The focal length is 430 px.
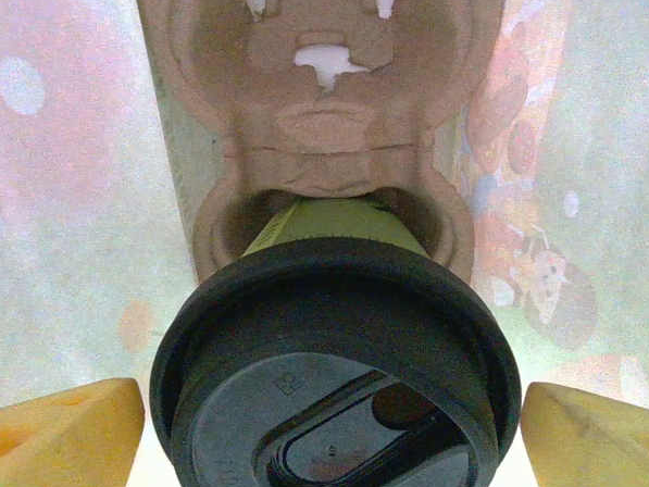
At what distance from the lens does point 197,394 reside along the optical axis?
0.08 m

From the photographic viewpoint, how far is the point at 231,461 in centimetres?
8.5

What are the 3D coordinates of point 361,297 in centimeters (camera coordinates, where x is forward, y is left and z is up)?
(8.4, -0.7, -1.1)

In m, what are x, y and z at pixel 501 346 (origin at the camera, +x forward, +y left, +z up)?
(0.090, -0.038, -0.022)

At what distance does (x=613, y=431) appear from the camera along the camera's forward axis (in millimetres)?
68

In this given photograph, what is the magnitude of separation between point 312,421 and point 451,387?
2.7cm

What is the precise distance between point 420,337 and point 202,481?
0.177 ft

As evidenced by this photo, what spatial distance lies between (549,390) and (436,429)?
0.03 metres

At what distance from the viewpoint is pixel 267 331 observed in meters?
0.08

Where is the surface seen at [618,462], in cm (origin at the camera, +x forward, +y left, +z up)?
(6.5, -4.6, -3.4)

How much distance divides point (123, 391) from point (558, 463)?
0.287ft

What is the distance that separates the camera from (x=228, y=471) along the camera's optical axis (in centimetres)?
8.6

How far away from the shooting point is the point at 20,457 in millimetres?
62

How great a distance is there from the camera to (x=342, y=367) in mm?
76

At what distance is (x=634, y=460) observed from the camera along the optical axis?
6.2 cm

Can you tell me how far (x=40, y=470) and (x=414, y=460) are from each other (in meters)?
0.06

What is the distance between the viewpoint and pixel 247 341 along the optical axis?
3.04 inches

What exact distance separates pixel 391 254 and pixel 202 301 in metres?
0.04
